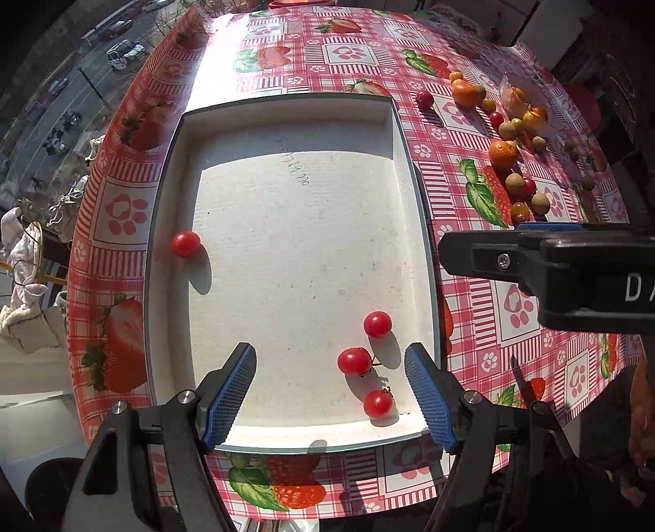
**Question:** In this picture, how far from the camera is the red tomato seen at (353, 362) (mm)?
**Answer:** ~167 mm

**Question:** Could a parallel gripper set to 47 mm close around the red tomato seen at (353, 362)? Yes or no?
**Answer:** yes

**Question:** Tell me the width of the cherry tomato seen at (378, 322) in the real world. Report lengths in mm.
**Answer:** ~21 mm

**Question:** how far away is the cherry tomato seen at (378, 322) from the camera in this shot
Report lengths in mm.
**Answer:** ~176 mm

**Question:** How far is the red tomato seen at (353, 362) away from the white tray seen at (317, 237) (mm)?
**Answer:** ~98 mm

